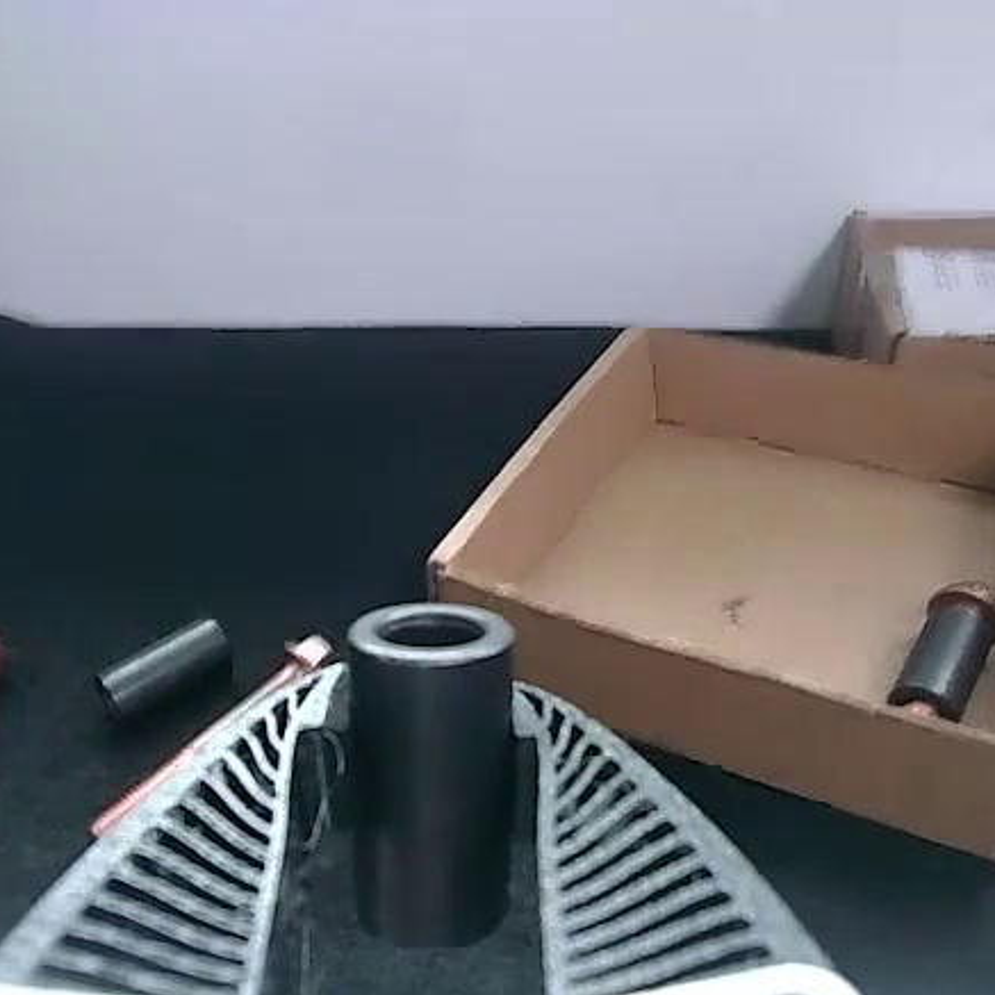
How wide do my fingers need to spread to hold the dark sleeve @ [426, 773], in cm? ~1.9cm.
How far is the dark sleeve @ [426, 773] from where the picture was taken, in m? ~0.118m.
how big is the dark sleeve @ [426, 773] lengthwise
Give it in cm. ~4.0cm.
